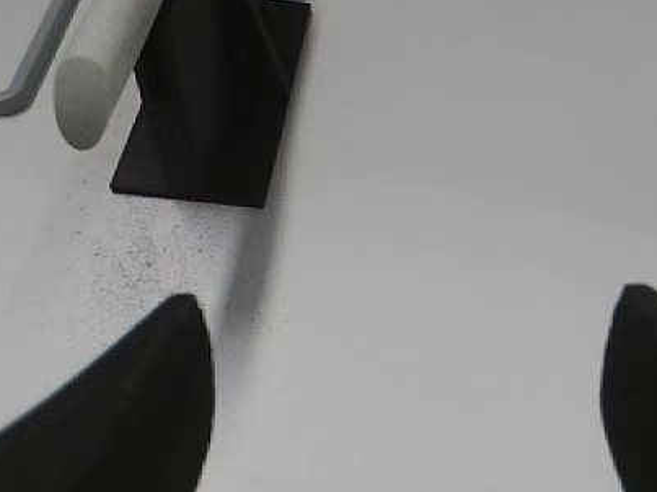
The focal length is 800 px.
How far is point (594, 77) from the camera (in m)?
0.480
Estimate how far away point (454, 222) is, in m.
0.410
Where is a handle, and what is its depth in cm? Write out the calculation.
Location: (101, 54)
Edge pixels: (93, 2), (149, 28)
Size in pixels = sqrt((149 - 93)^2 + (28 - 2)^2) = 62 px
Real size ≈ 2.1 cm
Distance from the camera = focal length * real size / size in pixels = 800 * 2.1 / 62 = 27.1 cm
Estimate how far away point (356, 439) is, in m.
0.340
